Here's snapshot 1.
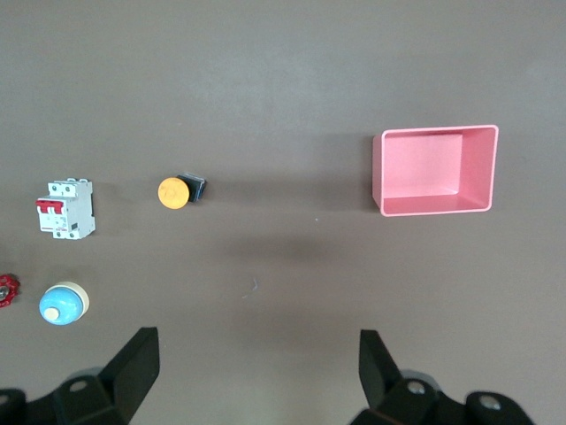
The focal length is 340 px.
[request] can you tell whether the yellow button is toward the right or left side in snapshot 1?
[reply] Left.
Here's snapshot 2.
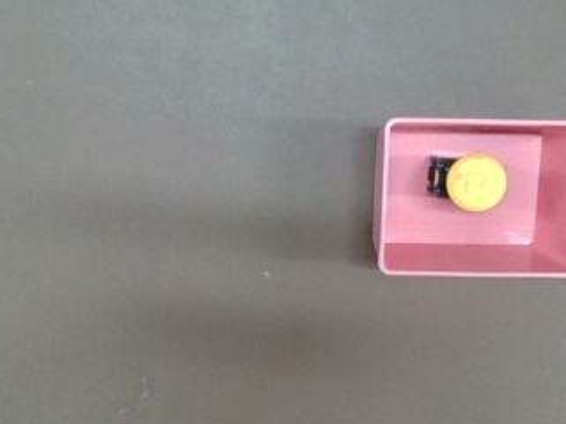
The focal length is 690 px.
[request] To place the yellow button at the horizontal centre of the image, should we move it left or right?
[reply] Left.
